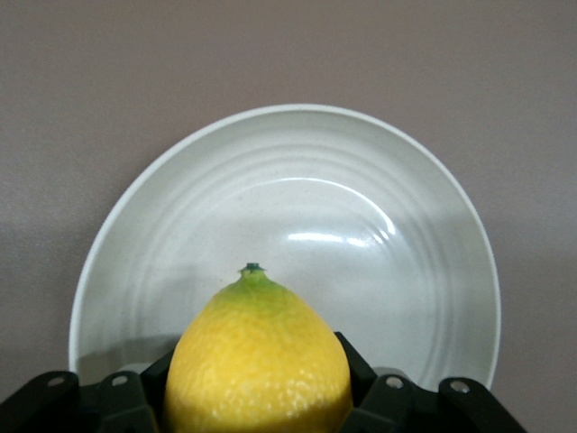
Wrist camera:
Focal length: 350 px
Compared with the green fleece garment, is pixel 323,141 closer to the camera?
I'd need a view that shows the green fleece garment, and this one doesn't.
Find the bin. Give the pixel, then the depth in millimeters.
I don't see the bin anywhere in the frame.
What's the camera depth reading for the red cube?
I can't tell, because I don't see any red cube.
